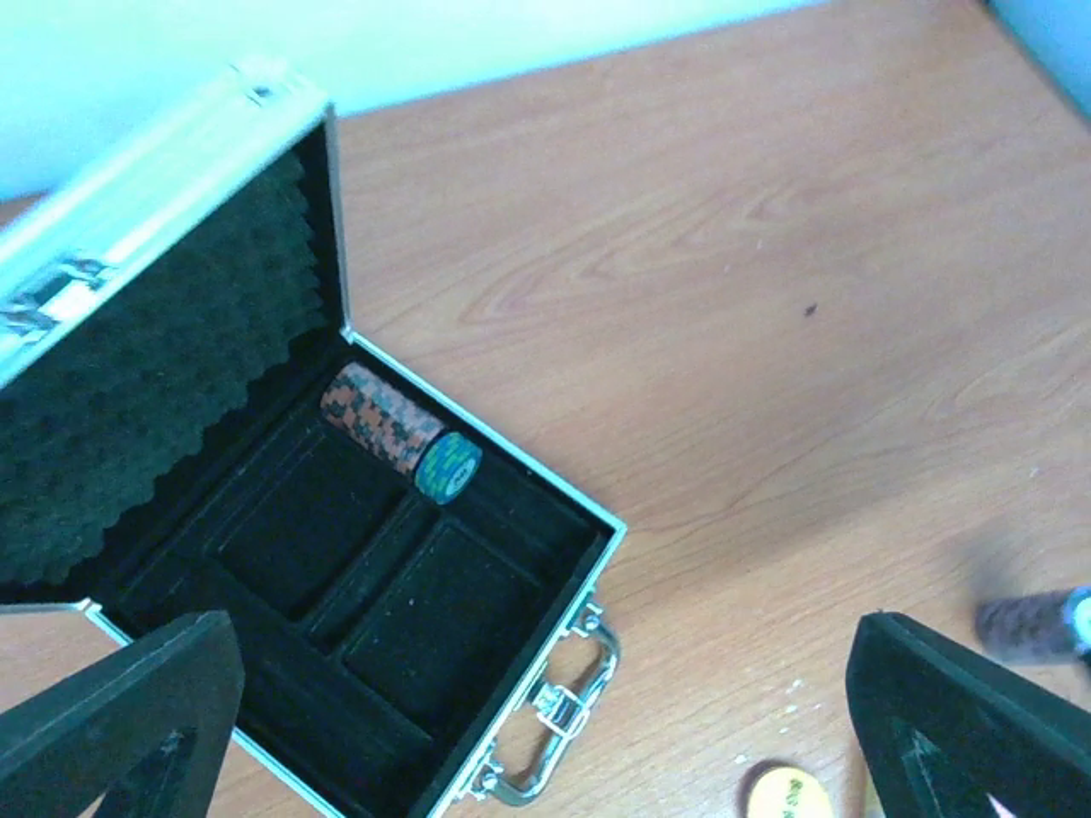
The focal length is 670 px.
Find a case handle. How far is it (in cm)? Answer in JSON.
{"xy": [563, 708], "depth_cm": 35.7}
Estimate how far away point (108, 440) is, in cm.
27.4
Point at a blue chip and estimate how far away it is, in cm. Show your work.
Pixel: (449, 464)
Opposite edges: (427, 496), (466, 438)
Apparent size = √((466 - 427)² + (496 - 438)²) = 70 px
Physical size ≈ 3.9 cm
Depth = focal length · physical size / apparent size = 670 · 3.9 / 70 = 37.3 cm
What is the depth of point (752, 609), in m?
0.41
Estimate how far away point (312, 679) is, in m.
0.35
